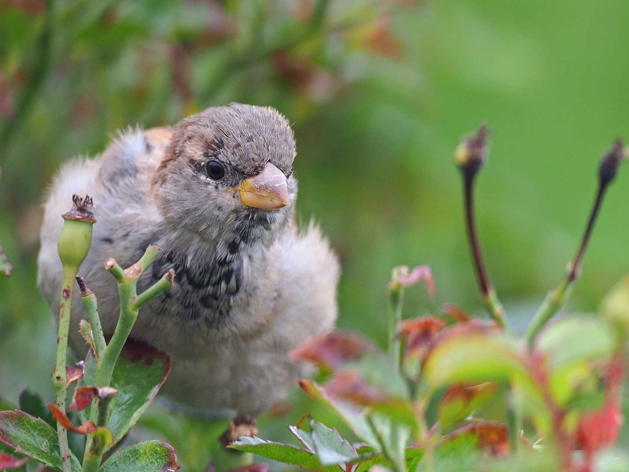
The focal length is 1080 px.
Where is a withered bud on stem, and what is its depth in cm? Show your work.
Position in the image: (469, 171)
Edge pixels: (469, 137), (499, 324)
Apparent size = √((499 − 469)² + (324 − 137)²) = 189 px
Real size ≈ 3.7 cm
Depth = focal length × real size / apparent size = 1080 × 3.7 / 189 = 21.1 cm
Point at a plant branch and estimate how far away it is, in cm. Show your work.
Position in the image: (122, 327)
Edge pixels: (82, 470), (148, 247)
Apparent size = √((148 − 82)² + (470 − 247)²) = 233 px
Real size ≈ 4.4 cm
Depth = focal length × real size / apparent size = 1080 × 4.4 / 233 = 20.4 cm
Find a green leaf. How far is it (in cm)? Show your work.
Position in the image: (485, 369)
Edge pixels: (436, 346), (549, 413)
Apparent size = √((549 − 436)² + (413 − 346)²) = 131 px
Real size ≈ 1.9 cm
Depth = focal length × real size / apparent size = 1080 × 1.9 / 131 = 15.7 cm
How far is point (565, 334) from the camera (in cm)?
15.6
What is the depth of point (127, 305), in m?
0.20
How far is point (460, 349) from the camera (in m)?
0.15
